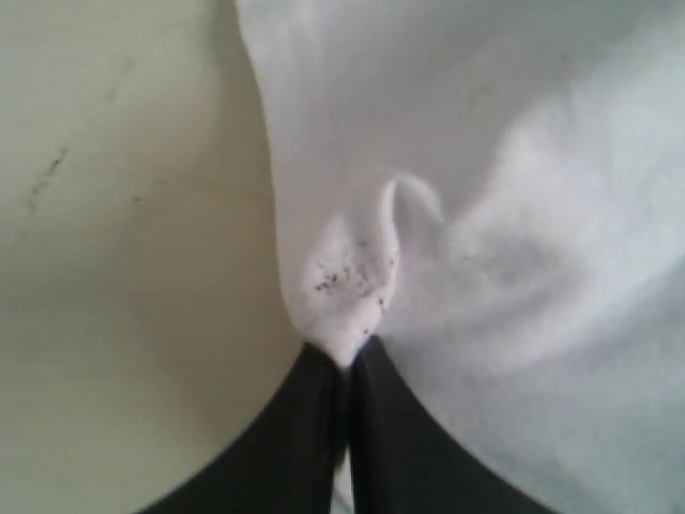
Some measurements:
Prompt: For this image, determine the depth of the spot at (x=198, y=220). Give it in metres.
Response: Approximately 0.183 meters

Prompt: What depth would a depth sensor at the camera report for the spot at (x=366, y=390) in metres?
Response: Approximately 0.091 meters

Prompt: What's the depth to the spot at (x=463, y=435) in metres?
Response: Approximately 0.169 meters

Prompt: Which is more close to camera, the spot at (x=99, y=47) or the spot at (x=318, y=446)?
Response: The spot at (x=318, y=446)

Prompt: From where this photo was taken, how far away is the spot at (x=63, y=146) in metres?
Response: Approximately 0.185 meters

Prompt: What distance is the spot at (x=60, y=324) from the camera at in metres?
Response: Approximately 0.203 meters

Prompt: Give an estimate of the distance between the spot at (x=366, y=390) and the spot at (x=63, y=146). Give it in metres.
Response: Approximately 0.149 meters

